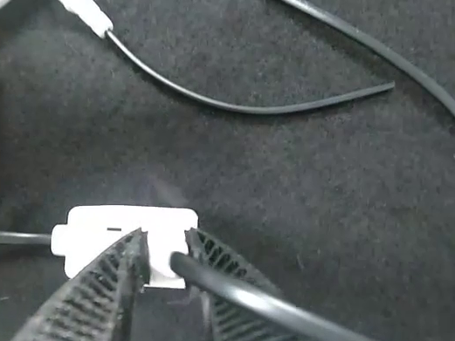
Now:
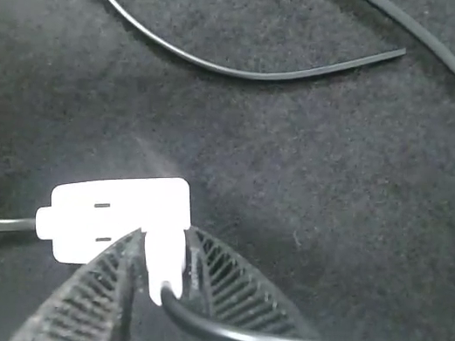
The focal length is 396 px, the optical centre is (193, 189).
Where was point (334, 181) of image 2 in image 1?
[333, 206]
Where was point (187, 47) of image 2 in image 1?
[191, 86]
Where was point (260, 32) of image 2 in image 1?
[259, 71]
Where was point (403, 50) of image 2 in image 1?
[393, 83]
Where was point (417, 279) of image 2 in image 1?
[420, 300]
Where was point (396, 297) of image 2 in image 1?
[402, 319]
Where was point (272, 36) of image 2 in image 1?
[269, 73]
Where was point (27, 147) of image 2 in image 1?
[44, 180]
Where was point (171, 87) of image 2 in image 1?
[177, 122]
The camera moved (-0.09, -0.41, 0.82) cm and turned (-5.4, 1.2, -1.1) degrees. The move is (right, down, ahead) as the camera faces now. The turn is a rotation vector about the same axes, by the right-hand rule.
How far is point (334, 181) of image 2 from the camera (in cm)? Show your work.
Same point in image 1: (333, 206)
Lens distortion: small
Corrected for the turn = (333, 206) rotated by (5.4, -1.2, 1.1) degrees = (324, 171)
Disparity in x = 324 - 334 = -10 px
Pixels from centre = 324 - 193 = 131 px
Depth = (focal length · move right - pixels from centre · move ahead) / disparity = (396 · (-0.09) - 131 · 0.82) / (-10) = (-35.64 - 107.42) / (-10) = -143.06 / (-10) = 14.3 cm
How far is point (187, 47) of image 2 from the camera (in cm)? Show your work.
Same point in image 1: (191, 86)
Lens distortion: small
Corrected for the turn = (191, 86) rotated by (5.4, -1.2, 1.1) degrees = (185, 45)
Disparity in x = 185 - 187 = -2 px, too small to triangulate
Depth by eye ≈ 14.8 cm
